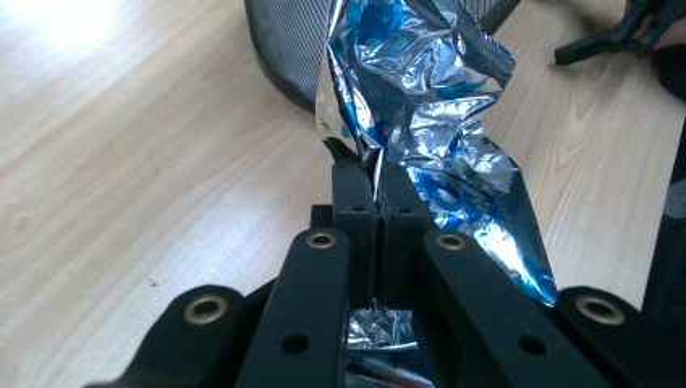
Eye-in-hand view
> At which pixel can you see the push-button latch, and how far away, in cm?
I don't see any push-button latch in this image.
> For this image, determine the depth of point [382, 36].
13.1 centimeters
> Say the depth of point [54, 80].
26.2 centimeters
